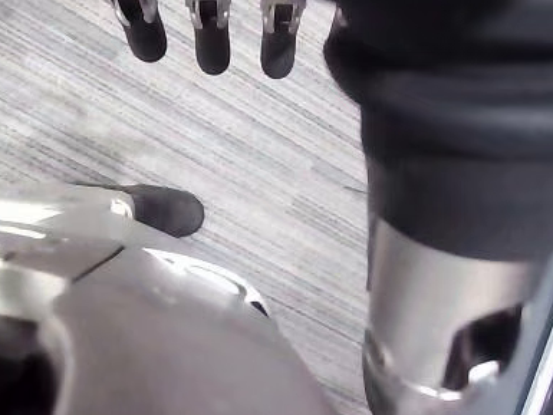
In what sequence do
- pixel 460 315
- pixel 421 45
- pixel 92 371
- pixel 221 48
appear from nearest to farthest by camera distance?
pixel 421 45 < pixel 460 315 < pixel 92 371 < pixel 221 48

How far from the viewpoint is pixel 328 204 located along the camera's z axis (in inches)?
25.54

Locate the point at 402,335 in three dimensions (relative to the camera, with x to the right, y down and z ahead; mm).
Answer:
(25, 25, 89)

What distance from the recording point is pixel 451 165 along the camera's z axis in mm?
65

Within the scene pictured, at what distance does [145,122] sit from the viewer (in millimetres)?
568

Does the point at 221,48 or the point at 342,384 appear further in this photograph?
the point at 342,384

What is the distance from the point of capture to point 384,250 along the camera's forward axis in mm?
82

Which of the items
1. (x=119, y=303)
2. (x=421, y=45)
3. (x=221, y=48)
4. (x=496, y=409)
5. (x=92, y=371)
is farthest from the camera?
(x=496, y=409)

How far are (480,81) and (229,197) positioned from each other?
55.5cm

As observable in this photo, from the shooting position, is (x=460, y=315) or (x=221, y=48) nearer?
(x=460, y=315)

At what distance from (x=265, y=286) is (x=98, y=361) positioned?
520 mm

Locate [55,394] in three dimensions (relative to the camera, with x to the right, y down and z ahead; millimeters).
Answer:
(-49, 41, 98)

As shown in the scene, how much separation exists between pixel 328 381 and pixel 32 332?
59.6cm

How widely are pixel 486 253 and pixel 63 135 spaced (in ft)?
1.859

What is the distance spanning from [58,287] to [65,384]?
3.3 centimetres

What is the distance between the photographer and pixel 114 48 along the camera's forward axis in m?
0.552

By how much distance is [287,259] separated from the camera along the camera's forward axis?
63.0cm

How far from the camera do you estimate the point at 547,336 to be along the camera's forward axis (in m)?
0.653

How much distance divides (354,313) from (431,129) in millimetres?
630

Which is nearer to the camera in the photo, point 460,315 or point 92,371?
point 460,315

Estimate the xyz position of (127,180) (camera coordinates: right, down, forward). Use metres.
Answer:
(-0.197, -0.037, 0.564)

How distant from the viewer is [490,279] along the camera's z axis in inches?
2.99

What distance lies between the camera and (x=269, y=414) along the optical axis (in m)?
0.114
